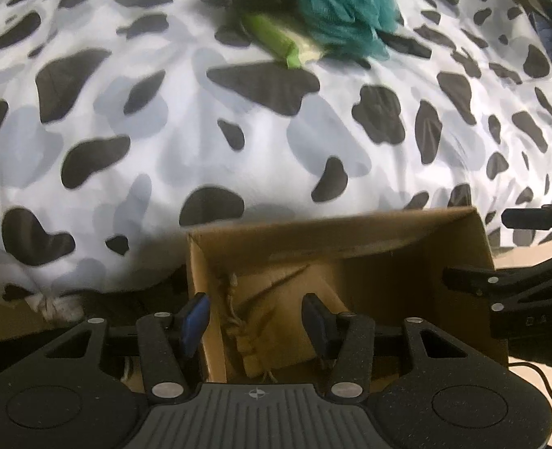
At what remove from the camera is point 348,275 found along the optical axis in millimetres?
368

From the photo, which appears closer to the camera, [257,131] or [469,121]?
[257,131]

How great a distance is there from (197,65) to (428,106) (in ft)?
0.859

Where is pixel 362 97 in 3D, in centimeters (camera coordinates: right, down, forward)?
(9.1, -13.0, 28.5)

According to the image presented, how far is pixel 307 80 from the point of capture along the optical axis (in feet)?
0.907

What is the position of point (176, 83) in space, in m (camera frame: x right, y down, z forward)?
(-0.085, -0.124, 0.234)

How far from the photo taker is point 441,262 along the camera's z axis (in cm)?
29.2

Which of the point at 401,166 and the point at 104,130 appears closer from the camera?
the point at 104,130

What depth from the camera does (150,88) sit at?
0.738 ft

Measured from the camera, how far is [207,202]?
0.755ft

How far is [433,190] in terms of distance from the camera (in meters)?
0.306

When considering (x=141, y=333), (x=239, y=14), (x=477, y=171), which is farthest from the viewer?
(x=477, y=171)

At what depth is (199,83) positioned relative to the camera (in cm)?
24.2

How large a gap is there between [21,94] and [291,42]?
10.59 inches

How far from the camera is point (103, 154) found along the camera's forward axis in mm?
201

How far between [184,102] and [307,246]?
158 millimetres

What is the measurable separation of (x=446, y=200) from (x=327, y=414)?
13.00 inches

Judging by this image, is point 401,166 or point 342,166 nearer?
point 342,166

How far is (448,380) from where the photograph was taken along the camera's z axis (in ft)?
0.190

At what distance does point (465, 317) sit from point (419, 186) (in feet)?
0.484

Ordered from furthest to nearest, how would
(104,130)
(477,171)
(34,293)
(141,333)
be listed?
(477,171) > (34,293) > (104,130) > (141,333)

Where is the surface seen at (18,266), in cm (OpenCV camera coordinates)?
(-23.6, 3.7, 20.1)

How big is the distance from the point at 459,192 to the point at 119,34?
42.8cm
